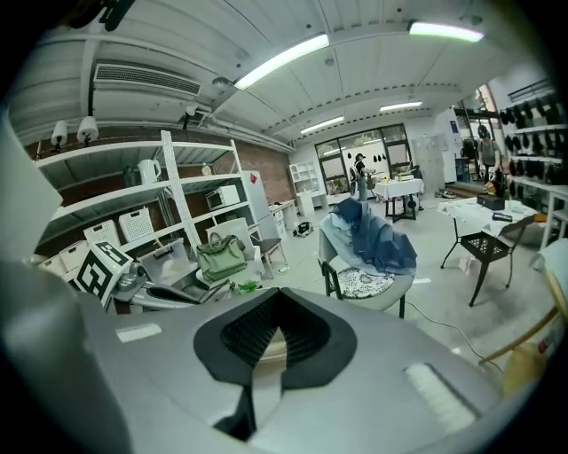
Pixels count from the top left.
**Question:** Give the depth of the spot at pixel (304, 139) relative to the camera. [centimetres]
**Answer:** 447.0 cm, roughly.

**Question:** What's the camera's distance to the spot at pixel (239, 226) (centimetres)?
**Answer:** That's 133.8 cm.

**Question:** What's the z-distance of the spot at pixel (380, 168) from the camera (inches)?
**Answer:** It's about 144.3 in away.

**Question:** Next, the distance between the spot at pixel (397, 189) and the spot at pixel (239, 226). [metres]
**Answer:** roughly 2.388 m

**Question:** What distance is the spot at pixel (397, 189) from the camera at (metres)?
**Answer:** The depth is 1.729 m.

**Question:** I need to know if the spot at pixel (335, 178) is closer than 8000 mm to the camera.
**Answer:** Yes

